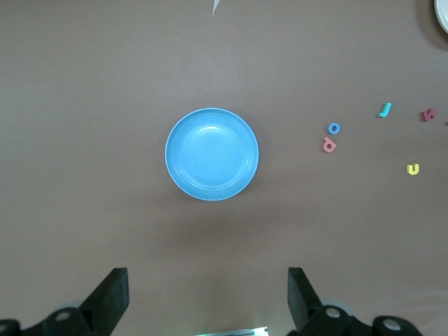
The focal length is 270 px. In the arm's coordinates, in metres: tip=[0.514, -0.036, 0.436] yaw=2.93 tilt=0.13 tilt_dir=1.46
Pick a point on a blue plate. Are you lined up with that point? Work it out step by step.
Blue plate: at (212, 154)
Spot straight below the gripper: (218, 156)
Gap right in the image ≈ -0.013 m
Gap up in the image ≈ 0.005 m
Image right, in the arm's axes = (cos(yaw), sin(yaw)) = (cos(2.93), sin(2.93)) = (-0.978, 0.210)
Image up, in the arm's axes = (-sin(yaw), cos(yaw)) = (-0.210, -0.978)
Move = gap right × image right + gap up × image up = -0.013 × (-0.978, 0.210) + 0.005 × (-0.210, -0.978) = (0.012, -0.008) m
New position = tip + move = (0.514, -0.036) + (0.012, -0.008) = (0.526, -0.044) m
Distance to move = √(0.012² + (-0.008)²) = 0.014 m
Lined up (within 0.02 m)? 0.014 < 0.02, so yes
